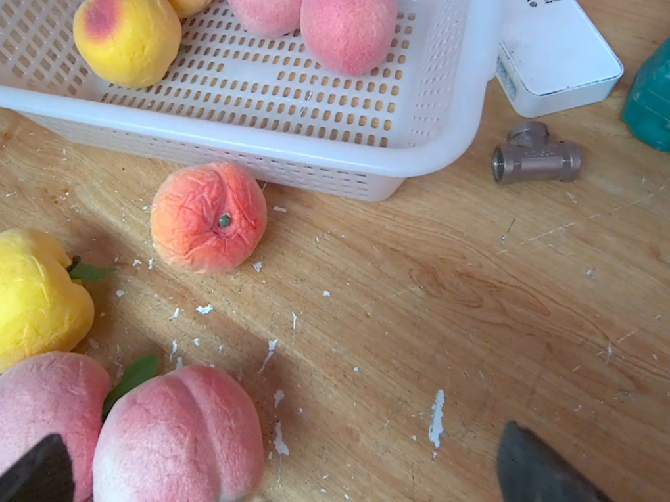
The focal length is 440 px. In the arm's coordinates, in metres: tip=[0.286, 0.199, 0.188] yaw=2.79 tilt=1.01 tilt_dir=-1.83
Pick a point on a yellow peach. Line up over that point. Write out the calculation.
Yellow peach: pixel (126, 25)
Where the gripper would land: (334, 476)
Offset right in the image ≈ -0.137 m
Offset up in the image ≈ 0.272 m
Image right, in the arm's axes = (cos(yaw), sin(yaw)) = (cos(2.79), sin(2.79)) = (-0.939, 0.344)
Image up, in the arm's axes = (-sin(yaw), cos(yaw)) = (-0.344, -0.939)
Move = offset right · image right + offset up · image up = -0.137 · (-0.939, 0.344) + 0.272 · (-0.344, -0.939) = (0.035, -0.303) m
Target = tip + move = (0.286, 0.199) + (0.035, -0.303) = (0.321, -0.104) m
Distance to move = √(0.035² + (-0.303)²) = 0.305 m
Already lined up (within 0.02 m)? 0.305 ≥ 0.02, so no
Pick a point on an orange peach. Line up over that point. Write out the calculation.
Orange peach: pixel (210, 217)
Where the gripper would land: (334, 476)
Offset right in the image ≈ -0.062 m
Offset up in the image ≈ 0.121 m
Image right, in the arm's axes = (cos(yaw), sin(yaw)) = (cos(2.79), sin(2.79)) = (-0.939, 0.344)
Image up, in the arm's axes = (-sin(yaw), cos(yaw)) = (-0.344, -0.939)
Move = offset right · image right + offset up · image up = -0.062 · (-0.939, 0.344) + 0.121 · (-0.344, -0.939) = (0.017, -0.135) m
Target = tip + move = (0.286, 0.199) + (0.017, -0.135) = (0.303, 0.064) m
Distance to move = √(0.017² + (-0.135)²) = 0.136 m
Already lined up (within 0.02 m)? 0.136 ≥ 0.02, so no
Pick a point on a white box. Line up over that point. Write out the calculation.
White box: pixel (560, 69)
Where the gripper would land: (334, 476)
Offset right in the image ≈ 0.175 m
Offset up in the image ≈ 0.236 m
Image right, in the arm's axes = (cos(yaw), sin(yaw)) = (cos(2.79), sin(2.79)) = (-0.939, 0.344)
Image up, in the arm's axes = (-sin(yaw), cos(yaw)) = (-0.344, -0.939)
Move = offset right · image right + offset up · image up = 0.175 · (-0.939, 0.344) + 0.236 · (-0.344, -0.939) = (-0.246, -0.161) m
Target = tip + move = (0.286, 0.199) + (-0.246, -0.161) = (0.040, 0.038) m
Distance to move = √((-0.246)² + (-0.161)²) = 0.294 m
Already lined up (within 0.02 m)? 0.294 ≥ 0.02, so no
